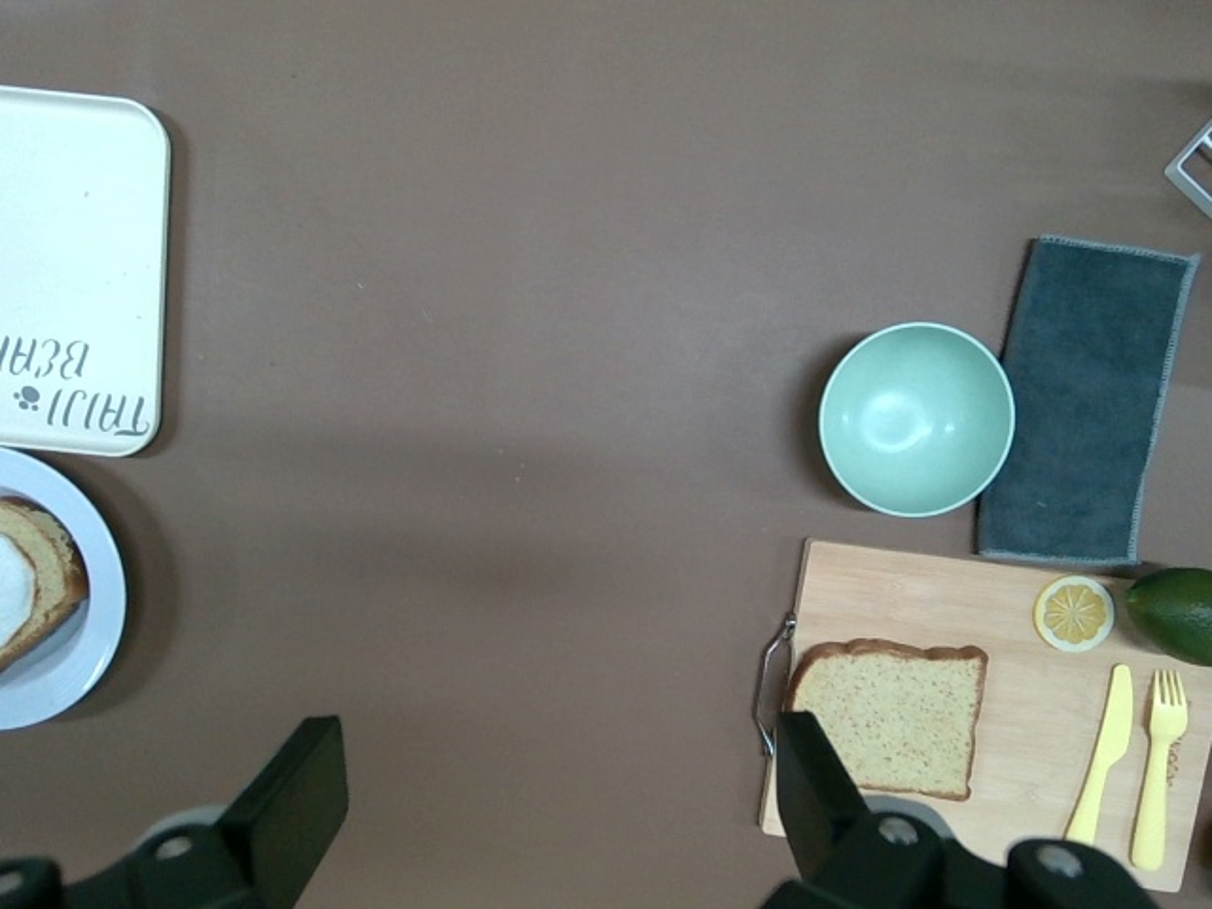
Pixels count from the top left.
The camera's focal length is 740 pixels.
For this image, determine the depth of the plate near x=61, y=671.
0.555 m
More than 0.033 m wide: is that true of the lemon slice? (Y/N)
Y
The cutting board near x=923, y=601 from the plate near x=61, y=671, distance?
0.660 m
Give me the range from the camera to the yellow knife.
0.557 m
